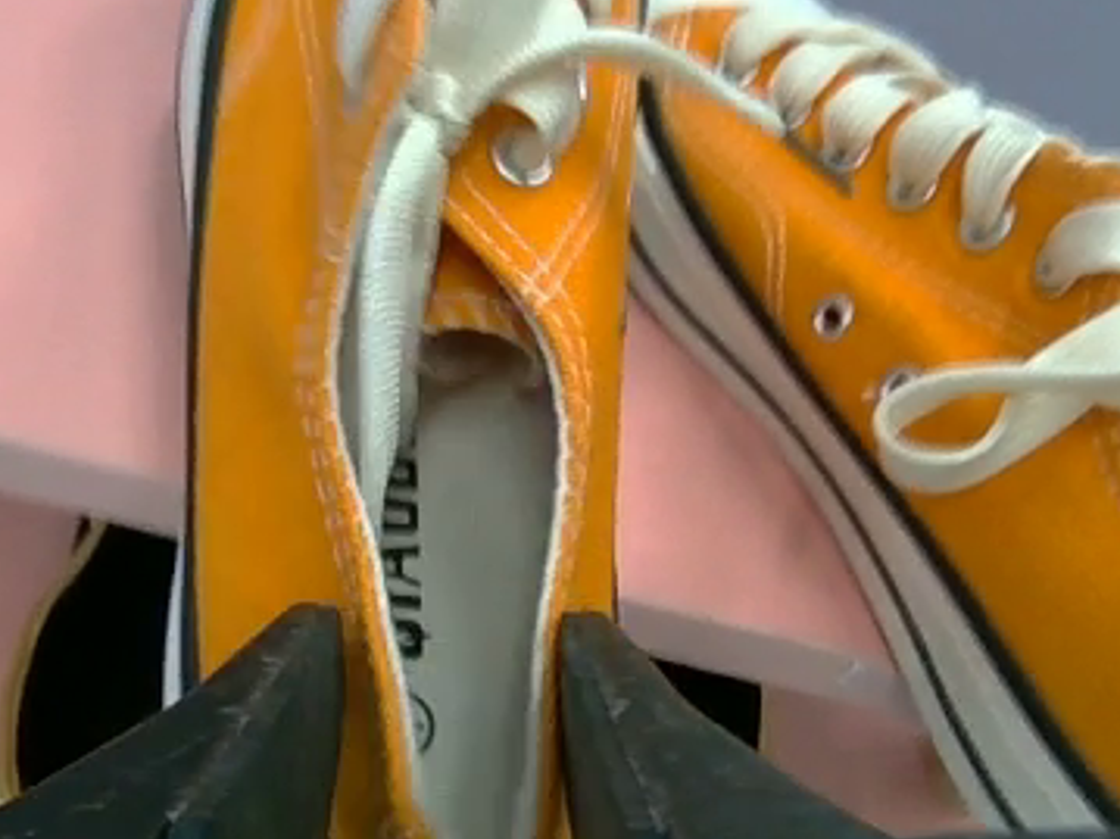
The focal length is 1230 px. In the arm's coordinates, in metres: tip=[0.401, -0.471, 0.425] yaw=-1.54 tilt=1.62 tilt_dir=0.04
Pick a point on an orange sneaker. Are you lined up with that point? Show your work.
Orange sneaker: at (974, 319)
Going straight down, the gripper lands at: (443, 636)
Error right in the image ≈ 0.084 m
Error up in the image ≈ 0.065 m
Image right, in the arm's axes = (cos(yaw), sin(yaw)) = (cos(-1.54), sin(-1.54)) = (0.031, -1.000)
Image up, in the arm's axes = (-sin(yaw), cos(yaw)) = (1.000, 0.031)
Move = error right · image right + error up · image up = 0.084 · (0.031, -1.000) + 0.065 · (1.000, 0.031) = (0.068, -0.082) m
New position = tip + move = (0.401, -0.471) + (0.068, -0.082) = (0.469, -0.553) m
Length of the move = √(0.068² + (-0.082)²) = 0.107 m
Lined up (within 0.02 m)? 0.107 ≥ 0.02, so no
